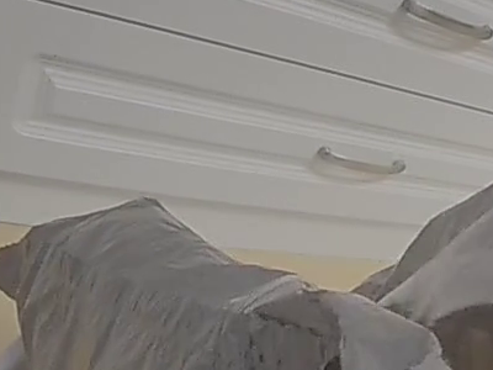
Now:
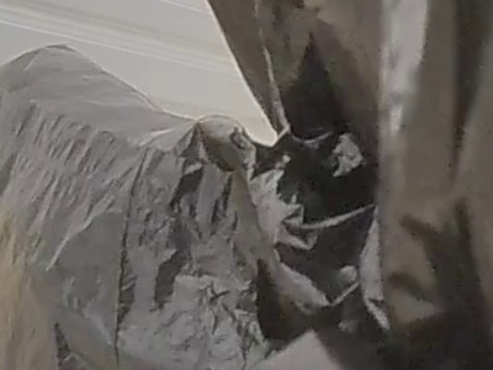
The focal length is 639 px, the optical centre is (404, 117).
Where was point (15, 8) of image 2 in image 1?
[43, 123]
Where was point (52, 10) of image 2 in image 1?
[77, 124]
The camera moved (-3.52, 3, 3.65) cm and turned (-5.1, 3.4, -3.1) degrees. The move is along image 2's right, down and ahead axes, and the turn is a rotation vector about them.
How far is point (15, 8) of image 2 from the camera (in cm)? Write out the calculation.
Same point in image 1: (43, 123)
Lens distortion: too large to triangulate
Depth: about 46.6 cm
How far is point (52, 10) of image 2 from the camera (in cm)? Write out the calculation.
Same point in image 1: (77, 124)
Lens distortion: too large to triangulate
Depth: about 48.2 cm
